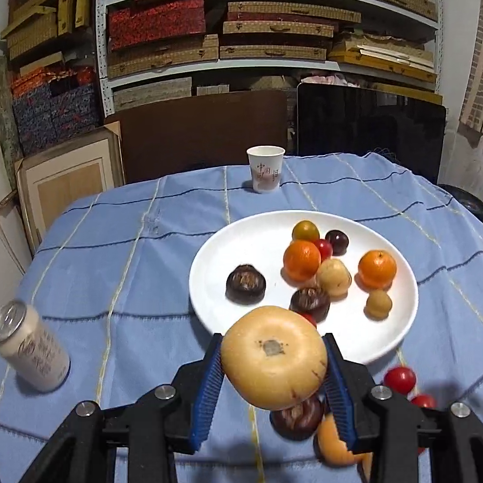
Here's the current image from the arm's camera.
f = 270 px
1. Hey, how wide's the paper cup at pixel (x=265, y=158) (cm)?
5.8 cm
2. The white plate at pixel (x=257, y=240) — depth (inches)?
14.6 in
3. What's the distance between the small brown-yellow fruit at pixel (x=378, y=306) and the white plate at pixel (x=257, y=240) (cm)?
18.5 cm
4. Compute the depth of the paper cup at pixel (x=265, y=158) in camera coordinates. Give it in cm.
46.9 cm
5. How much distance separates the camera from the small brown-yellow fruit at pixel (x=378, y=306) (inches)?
10.5 in
